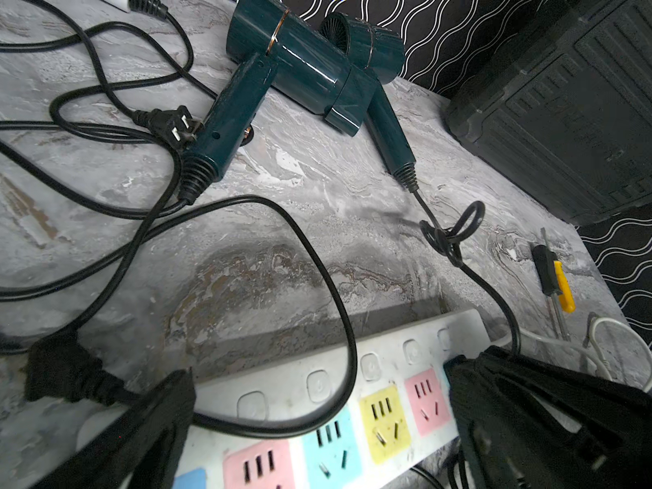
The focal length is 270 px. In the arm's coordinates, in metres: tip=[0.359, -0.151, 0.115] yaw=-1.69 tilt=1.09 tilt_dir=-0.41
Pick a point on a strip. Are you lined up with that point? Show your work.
Strip: pixel (277, 393)
Going straight down, the gripper lands at: (260, 393)
Gap right in the picture ~ 0.010 m
Gap up in the picture ~ 0.000 m
Picture right, in the arm's axes = (cos(yaw), sin(yaw)) = (cos(-1.69), sin(-1.69)) = (-0.119, -0.993)
Picture up, in the arm's axes = (-sin(yaw), cos(yaw)) = (0.993, -0.119)
Move = gap right * picture right + gap up * picture up = 0.010 * (-0.119, -0.993) + 0.000 * (0.993, -0.119) = (-0.001, -0.010) m
New position = tip + move = (0.359, -0.151) + (-0.001, -0.010) = (0.358, -0.161) m
Distance to move = sqrt((-0.001)**2 + (-0.010)**2) = 0.010 m
Lined up (within 0.02 m)? 0.010 < 0.02, so yes
